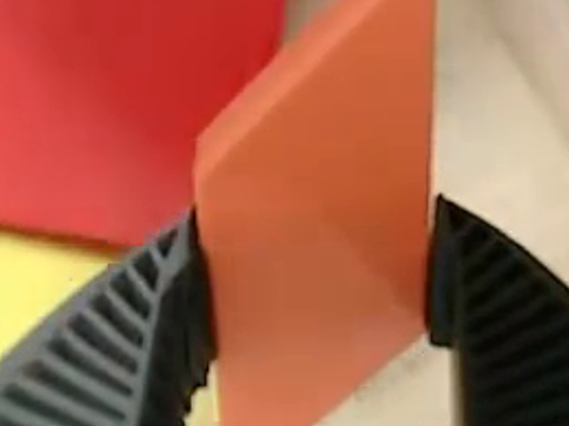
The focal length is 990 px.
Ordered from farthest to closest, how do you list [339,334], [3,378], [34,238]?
[34,238] > [339,334] > [3,378]

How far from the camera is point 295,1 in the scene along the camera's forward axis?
135 millimetres

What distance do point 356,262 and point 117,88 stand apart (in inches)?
1.68

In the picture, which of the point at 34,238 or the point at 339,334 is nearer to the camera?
the point at 339,334

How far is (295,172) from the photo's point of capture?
10.9cm

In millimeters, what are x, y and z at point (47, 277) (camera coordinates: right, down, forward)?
(-34, 9, 146)

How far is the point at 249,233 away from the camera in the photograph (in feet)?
0.373

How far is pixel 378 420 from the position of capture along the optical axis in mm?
162

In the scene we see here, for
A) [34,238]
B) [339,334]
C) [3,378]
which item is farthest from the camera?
[34,238]

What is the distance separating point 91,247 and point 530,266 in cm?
6.4

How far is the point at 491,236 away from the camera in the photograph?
0.388 feet

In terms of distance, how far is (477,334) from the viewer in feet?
0.343

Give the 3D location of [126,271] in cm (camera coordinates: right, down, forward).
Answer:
(-1.7, 0.6, 11.3)

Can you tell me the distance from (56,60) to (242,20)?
2.6 centimetres

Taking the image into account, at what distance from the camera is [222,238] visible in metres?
0.114

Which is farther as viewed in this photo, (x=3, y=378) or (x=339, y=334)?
(x=339, y=334)

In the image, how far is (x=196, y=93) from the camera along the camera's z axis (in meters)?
0.134

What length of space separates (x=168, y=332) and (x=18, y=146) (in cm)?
4.6

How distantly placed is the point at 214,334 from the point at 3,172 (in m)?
0.041

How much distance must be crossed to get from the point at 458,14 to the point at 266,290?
0.049 m

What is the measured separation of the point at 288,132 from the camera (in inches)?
4.17

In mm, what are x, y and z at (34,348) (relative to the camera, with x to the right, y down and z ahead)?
(-25, 13, 103)
